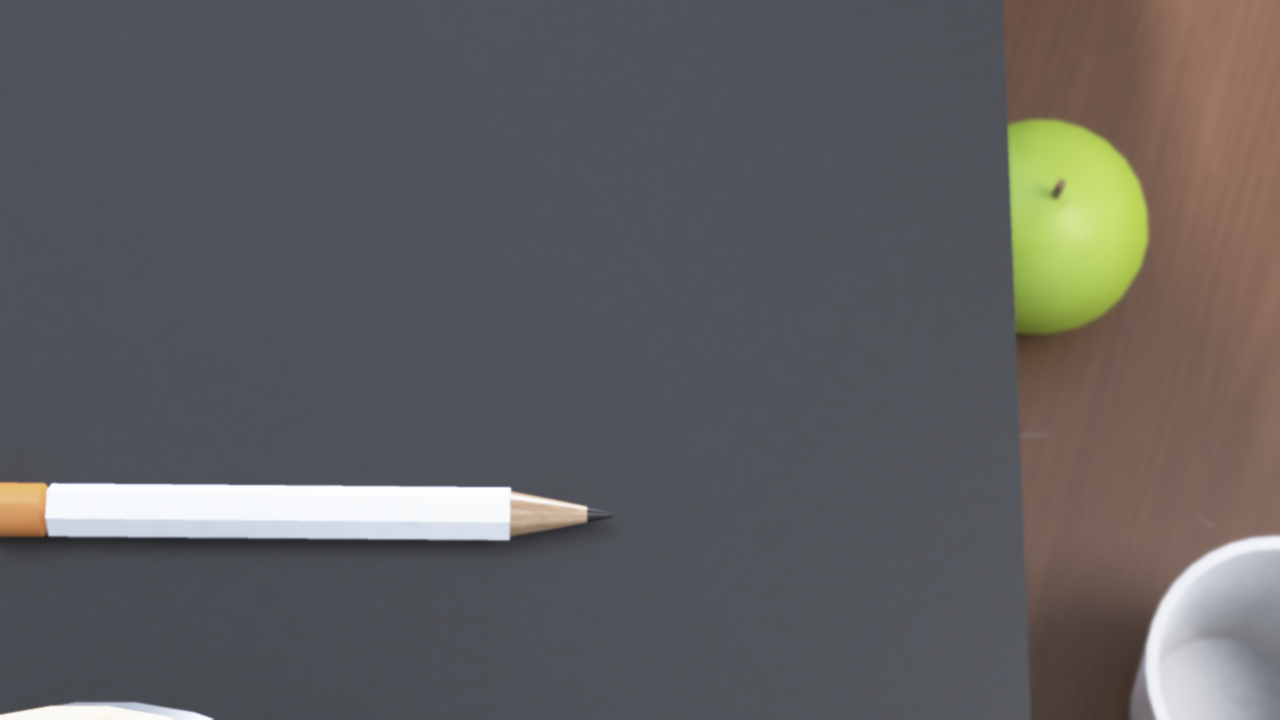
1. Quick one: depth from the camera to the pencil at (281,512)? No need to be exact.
Approx. 41 cm
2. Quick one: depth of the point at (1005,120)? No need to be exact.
Approx. 44 cm
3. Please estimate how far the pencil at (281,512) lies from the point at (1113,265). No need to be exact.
Approx. 43 cm
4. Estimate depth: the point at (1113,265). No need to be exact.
Approx. 80 cm
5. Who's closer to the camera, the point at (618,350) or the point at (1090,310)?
The point at (618,350)
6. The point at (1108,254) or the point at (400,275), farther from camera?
The point at (1108,254)
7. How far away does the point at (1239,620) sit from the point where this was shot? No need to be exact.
Approx. 80 cm
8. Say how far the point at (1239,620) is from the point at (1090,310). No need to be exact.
Approx. 10 cm
